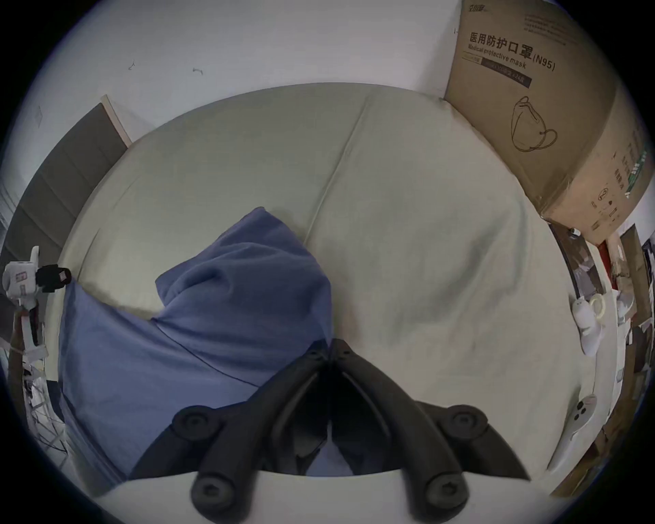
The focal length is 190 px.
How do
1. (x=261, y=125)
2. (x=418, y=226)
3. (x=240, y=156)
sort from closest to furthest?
(x=418, y=226) < (x=240, y=156) < (x=261, y=125)

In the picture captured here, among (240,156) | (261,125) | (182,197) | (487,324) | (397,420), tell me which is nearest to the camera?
(397,420)

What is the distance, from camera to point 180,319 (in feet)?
0.405

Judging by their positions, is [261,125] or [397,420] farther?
[261,125]

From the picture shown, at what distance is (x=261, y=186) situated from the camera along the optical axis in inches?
8.38

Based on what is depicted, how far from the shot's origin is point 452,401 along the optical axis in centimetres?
10.7

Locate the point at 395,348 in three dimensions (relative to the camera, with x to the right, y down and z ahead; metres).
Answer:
(0.051, 0.064, 0.131)

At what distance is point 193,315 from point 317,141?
27.4cm

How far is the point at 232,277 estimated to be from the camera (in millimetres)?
134

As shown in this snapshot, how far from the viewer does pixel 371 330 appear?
138mm

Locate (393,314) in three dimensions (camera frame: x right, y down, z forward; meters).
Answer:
(0.052, 0.041, 0.142)

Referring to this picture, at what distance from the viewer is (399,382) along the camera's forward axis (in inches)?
4.64

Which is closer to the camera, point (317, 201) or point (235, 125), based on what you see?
point (317, 201)

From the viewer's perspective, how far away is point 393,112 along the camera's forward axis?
318mm

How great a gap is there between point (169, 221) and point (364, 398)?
286 millimetres

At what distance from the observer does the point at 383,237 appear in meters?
0.174

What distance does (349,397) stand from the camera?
0.232 feet

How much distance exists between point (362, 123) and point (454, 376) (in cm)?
37.9

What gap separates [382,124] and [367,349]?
0.354 m

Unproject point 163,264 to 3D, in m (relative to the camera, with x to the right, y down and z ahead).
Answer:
(-0.189, 0.003, 0.171)

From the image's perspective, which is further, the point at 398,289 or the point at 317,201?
the point at 317,201

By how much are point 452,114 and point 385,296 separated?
0.559m

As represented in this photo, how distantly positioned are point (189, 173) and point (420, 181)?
350 millimetres
